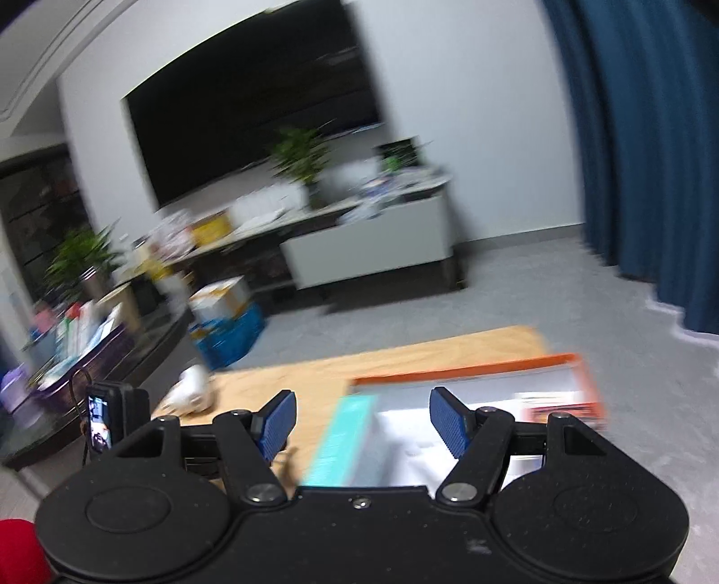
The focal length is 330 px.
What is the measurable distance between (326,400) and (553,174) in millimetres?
1579

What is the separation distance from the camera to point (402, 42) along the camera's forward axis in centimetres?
114.6

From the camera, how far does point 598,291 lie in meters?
1.057

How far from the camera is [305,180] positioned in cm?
135.1

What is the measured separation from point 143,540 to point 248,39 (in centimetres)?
185.8

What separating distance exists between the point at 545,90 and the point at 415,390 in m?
1.596

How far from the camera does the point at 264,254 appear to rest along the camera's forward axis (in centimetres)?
146.6

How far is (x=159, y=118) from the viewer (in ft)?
4.534

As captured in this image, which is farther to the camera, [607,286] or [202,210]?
[202,210]

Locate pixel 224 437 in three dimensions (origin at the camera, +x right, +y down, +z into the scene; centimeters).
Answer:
(-3.7, 3.2, 8.0)

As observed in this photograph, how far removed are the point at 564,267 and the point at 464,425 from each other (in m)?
1.491

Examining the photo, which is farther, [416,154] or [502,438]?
[416,154]

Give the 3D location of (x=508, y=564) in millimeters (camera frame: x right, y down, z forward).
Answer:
(22, 37, 37)

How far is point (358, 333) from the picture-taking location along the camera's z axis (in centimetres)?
129.2

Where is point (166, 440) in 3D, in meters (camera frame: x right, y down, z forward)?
(-0.051, 0.032, 0.072)

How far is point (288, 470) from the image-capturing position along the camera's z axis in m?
0.316

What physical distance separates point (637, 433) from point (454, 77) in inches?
59.93

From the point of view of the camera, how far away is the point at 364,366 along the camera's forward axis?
1.457ft

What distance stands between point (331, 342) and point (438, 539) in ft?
4.115

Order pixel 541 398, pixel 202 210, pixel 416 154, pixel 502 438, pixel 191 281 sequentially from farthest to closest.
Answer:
pixel 202 210 → pixel 191 281 → pixel 416 154 → pixel 541 398 → pixel 502 438

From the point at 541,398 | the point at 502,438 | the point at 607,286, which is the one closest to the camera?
the point at 502,438

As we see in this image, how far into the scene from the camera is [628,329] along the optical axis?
830 mm

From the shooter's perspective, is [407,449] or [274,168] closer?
[407,449]
